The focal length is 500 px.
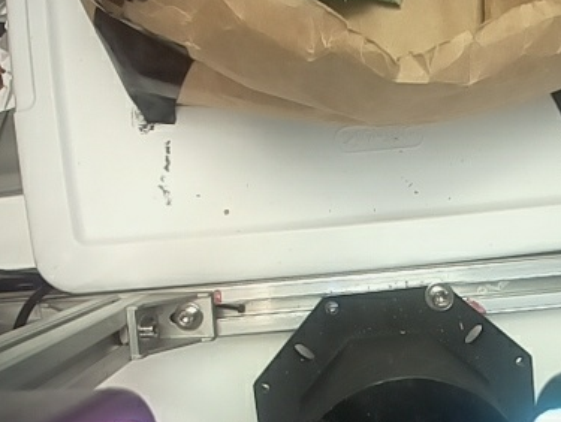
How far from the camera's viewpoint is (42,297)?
0.290 m

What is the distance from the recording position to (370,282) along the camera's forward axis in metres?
0.265

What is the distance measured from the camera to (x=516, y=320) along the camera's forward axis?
10.07 inches

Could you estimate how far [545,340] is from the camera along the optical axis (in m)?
0.253

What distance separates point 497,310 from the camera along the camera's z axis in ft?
0.839

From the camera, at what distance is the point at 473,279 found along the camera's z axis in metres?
0.259
